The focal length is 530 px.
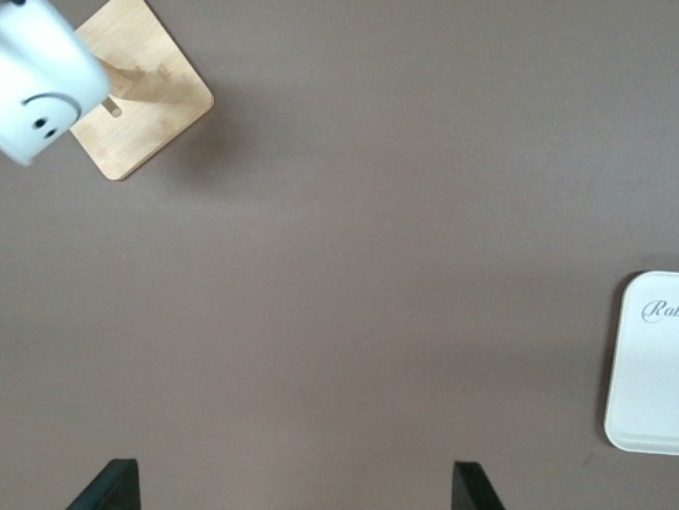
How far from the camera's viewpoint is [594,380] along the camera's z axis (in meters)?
0.636

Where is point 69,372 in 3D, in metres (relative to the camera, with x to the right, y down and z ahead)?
(-0.346, 0.150, 0.661)

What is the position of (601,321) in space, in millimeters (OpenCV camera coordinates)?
(311, 79, 630)

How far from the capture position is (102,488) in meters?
0.127

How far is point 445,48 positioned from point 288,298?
337 millimetres

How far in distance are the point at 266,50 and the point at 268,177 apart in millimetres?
144

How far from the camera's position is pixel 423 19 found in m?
0.611

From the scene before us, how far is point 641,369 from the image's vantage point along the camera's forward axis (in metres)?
0.626

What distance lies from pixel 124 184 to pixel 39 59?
0.326 m

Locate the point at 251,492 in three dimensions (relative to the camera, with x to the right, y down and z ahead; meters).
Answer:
(-0.114, 0.308, 0.665)

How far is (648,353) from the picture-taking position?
0.625 metres

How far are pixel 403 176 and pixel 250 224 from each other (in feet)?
0.621

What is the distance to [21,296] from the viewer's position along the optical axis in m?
0.655

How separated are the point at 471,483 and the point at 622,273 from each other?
57.8 centimetres

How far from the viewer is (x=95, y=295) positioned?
65.2 cm

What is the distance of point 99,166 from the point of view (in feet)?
2.068

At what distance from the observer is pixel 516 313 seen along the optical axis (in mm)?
633

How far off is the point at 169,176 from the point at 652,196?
562 mm
